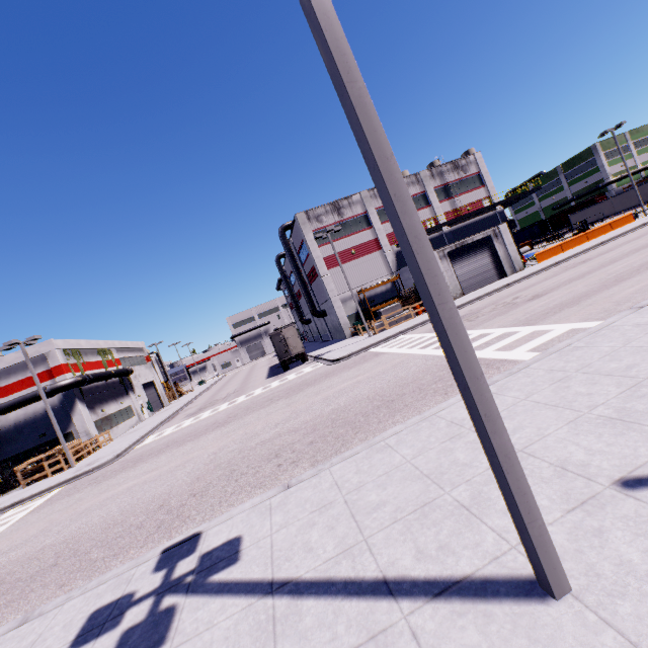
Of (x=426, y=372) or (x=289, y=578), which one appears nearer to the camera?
(x=289, y=578)

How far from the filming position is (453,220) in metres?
35.8

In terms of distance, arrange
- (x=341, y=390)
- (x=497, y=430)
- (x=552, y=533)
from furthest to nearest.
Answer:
(x=341, y=390), (x=552, y=533), (x=497, y=430)

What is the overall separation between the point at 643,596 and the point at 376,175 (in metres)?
3.90

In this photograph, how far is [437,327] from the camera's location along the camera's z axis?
2.75m

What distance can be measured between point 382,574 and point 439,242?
39.7 meters

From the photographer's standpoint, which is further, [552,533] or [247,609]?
[247,609]

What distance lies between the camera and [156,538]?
295 inches

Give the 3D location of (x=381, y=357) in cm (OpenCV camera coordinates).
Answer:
(320, 190, 1811)

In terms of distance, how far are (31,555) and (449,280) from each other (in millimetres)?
30660

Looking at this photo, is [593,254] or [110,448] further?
[110,448]

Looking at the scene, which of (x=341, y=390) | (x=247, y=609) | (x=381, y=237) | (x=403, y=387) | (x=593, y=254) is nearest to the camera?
(x=247, y=609)

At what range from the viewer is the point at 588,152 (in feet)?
220

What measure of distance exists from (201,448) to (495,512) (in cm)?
1333

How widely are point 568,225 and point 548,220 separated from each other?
4868 millimetres

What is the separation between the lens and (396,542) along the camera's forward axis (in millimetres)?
4031

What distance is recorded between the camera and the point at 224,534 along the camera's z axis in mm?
5895

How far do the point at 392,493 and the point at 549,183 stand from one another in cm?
9605

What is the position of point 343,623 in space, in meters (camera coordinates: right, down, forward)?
(0.20, 3.02, 3.27)

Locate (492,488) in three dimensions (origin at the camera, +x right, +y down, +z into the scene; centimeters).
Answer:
(222, 217, 427)

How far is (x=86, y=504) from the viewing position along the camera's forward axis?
1292 centimetres

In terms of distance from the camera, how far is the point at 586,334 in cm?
817

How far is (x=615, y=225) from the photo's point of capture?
33.6 meters
